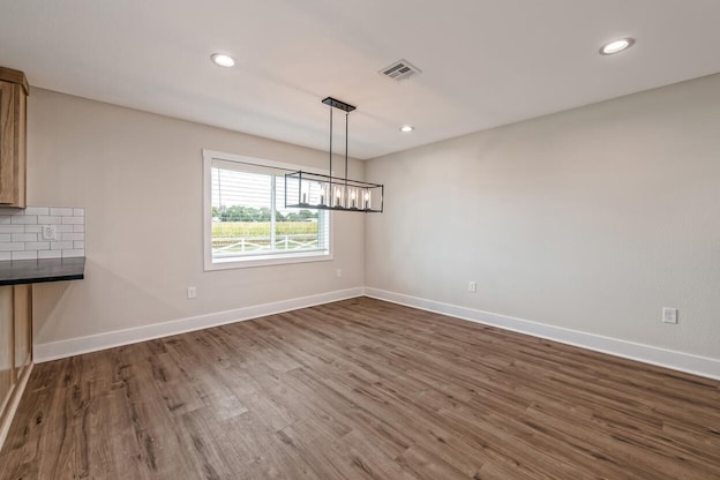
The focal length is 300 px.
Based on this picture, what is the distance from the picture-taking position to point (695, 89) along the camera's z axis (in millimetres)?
2592

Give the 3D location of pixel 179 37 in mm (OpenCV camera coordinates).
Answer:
(-1247, -1395, 2042)

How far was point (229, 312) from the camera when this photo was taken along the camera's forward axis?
3.92m

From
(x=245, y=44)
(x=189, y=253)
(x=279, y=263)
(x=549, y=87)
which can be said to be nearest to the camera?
(x=245, y=44)

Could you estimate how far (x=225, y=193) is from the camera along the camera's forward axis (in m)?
3.96

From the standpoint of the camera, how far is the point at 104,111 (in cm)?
305

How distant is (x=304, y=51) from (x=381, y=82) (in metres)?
0.75

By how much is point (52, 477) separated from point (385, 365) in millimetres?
2185

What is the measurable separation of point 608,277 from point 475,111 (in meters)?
2.22

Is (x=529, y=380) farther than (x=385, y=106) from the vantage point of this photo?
No

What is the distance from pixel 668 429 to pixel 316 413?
2.26 metres

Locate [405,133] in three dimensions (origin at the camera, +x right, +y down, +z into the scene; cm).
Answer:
(62, -145, 404)

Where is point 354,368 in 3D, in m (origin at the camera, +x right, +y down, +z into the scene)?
(-0.05, 1.16, 2.68)

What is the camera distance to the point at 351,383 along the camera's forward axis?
2423 mm

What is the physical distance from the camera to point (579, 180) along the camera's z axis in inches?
126

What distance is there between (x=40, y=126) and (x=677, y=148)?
231 inches

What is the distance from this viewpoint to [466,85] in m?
2.71

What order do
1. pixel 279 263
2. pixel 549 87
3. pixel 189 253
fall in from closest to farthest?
pixel 549 87, pixel 189 253, pixel 279 263

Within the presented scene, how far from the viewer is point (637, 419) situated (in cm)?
199

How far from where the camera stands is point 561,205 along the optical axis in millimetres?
3333

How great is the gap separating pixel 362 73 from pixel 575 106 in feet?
7.85

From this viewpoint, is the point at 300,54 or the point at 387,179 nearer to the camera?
the point at 300,54
